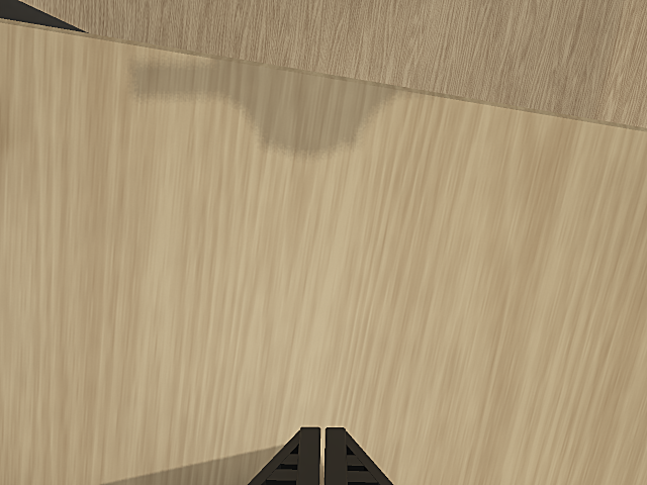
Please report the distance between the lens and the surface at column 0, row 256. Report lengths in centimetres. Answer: 23.5 centimetres
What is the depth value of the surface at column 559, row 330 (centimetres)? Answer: 25.6 centimetres
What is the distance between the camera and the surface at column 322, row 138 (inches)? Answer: 9.1 inches
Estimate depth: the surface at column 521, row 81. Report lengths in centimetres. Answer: 107.3 centimetres
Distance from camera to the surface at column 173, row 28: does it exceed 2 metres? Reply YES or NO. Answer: NO
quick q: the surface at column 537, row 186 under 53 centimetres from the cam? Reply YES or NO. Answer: YES
